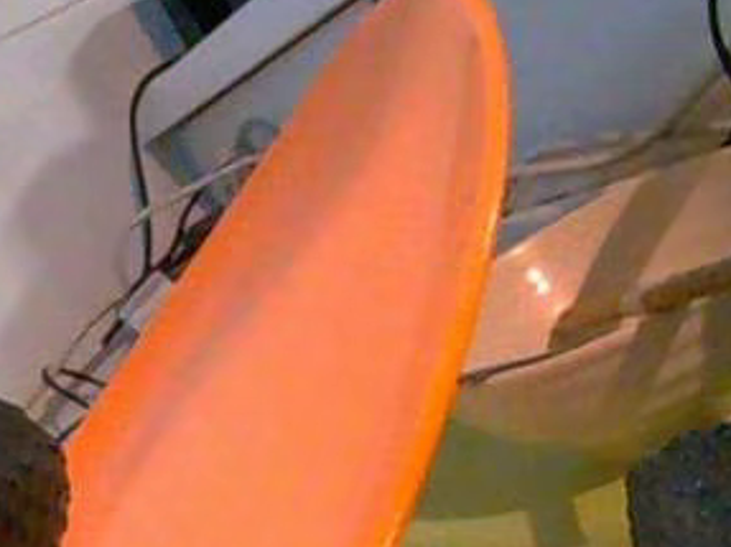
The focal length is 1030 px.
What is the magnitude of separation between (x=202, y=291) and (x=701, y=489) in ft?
0.587

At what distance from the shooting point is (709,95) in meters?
0.471

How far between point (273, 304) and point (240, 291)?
0.072 ft

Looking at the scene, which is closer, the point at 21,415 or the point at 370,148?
the point at 21,415

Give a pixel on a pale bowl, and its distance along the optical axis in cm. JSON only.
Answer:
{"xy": [681, 220], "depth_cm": 38.2}

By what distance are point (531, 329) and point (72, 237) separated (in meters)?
0.509

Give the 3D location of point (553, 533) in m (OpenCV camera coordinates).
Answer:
(0.061, 0.085, 0.329)

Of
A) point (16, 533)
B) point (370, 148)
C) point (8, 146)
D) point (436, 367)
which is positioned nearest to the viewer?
point (16, 533)

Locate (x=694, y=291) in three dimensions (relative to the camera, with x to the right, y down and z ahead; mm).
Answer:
(85, 5, 270)

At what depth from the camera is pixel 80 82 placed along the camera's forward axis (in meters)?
0.831

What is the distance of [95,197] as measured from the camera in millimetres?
819

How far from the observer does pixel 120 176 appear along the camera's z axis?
0.834 m

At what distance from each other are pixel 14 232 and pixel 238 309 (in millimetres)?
604

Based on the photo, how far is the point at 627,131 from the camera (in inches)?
20.34

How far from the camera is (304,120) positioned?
0.840 ft

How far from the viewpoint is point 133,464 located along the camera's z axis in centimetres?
23.1

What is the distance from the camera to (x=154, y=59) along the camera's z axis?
868 mm

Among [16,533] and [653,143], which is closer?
[16,533]
